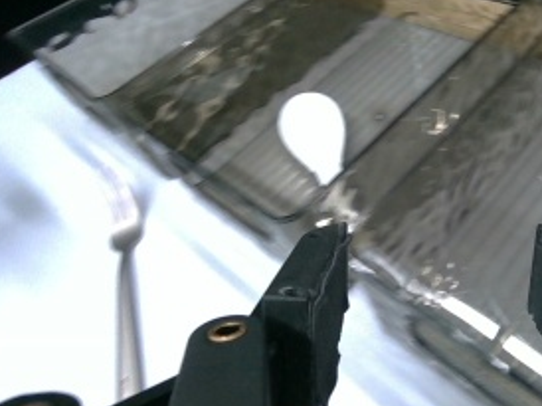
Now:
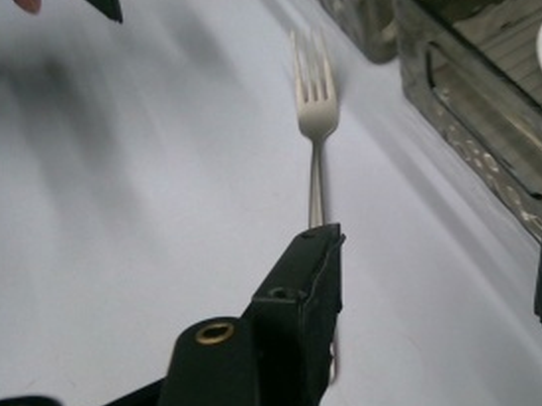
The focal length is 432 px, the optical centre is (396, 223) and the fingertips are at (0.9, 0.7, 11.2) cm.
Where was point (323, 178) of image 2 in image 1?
[131, 280]
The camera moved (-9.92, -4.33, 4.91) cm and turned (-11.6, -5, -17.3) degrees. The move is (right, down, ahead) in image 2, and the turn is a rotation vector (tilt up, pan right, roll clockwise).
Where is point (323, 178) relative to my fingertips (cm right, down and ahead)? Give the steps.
Same point in image 1: (131, 280)
Lens distortion: small
Corrected for the turn = (131, 280) rotated by (11.6, 5, 17.3) degrees = (185, 120)
Shift in x = 185 − 323 = -138 px
Pixels from centre = 185 − 396 = -211 px
Depth = (focal length × move right − pixels from centre × move ahead) / shift = (432 × (-9.92) − (-211) × 4.91) / (-138) = (-4285.44 − (-1036.01)) / (-138) = -3249.43 / (-138) = 23.5 cm
Right of the camera = (x − centre x) × depth / focal length = (323 − 396) × 23.5 / 432 = -4.0 cm
Down from the camera = (y − centre y) × depth / focal length = (178 − 223) × 23.5 / 432 = -2.4 cm
Offset = (right, down, depth) − fingertips = (-4.0, -2.4, 23.5) − (0.9, 0.7, 11.2) = (-4.9, -3.1, 12.3) cm
Between the fingers? no
